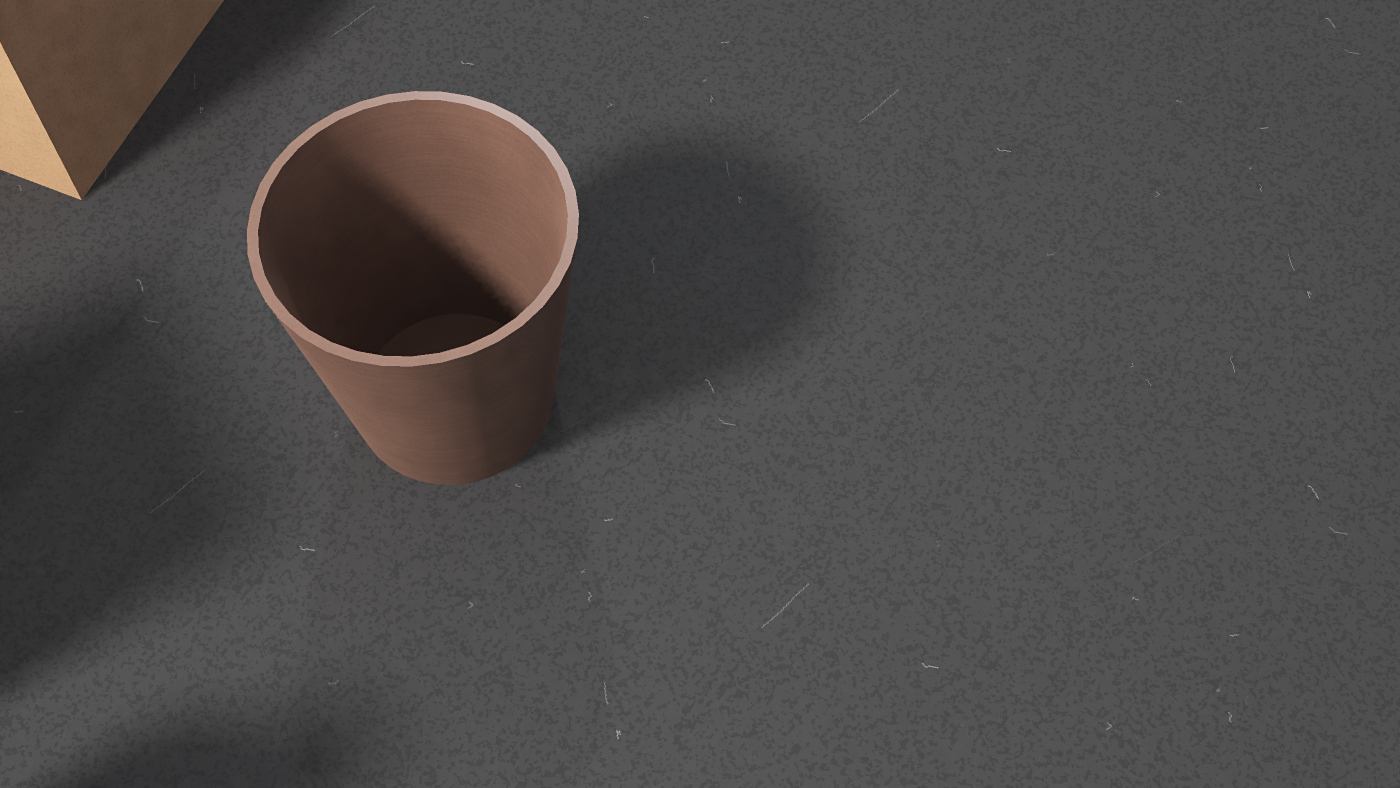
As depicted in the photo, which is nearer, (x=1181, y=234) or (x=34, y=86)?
(x=34, y=86)

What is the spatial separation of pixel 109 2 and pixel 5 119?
50mm

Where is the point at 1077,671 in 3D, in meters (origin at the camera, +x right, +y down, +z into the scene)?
(0.111, 0.082, 0.528)

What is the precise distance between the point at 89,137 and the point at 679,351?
21.1 centimetres

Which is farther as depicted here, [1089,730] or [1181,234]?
[1181,234]

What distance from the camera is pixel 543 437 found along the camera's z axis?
0.56m

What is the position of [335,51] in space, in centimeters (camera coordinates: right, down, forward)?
(-13.0, -12.2, 63.8)

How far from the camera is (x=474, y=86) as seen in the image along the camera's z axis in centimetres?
63.1

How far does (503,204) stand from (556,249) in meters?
0.03

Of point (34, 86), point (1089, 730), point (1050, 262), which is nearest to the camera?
point (1089, 730)

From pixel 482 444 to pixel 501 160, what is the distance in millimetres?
84

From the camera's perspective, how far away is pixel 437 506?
55.3 cm

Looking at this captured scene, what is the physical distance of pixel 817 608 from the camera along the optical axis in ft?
1.76

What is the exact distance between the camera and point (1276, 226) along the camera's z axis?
1.984 ft

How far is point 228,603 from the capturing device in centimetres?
53.7

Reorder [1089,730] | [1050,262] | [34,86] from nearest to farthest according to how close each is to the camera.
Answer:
[1089,730], [34,86], [1050,262]

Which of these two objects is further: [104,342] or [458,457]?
[104,342]

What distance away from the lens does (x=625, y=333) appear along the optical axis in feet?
1.91

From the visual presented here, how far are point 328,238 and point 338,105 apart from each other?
0.12m

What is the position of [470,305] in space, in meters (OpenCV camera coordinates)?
(-0.074, -0.029, 0.577)

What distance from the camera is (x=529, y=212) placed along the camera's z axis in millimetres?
524

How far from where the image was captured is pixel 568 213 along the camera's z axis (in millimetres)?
487

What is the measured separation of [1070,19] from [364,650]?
0.34 metres
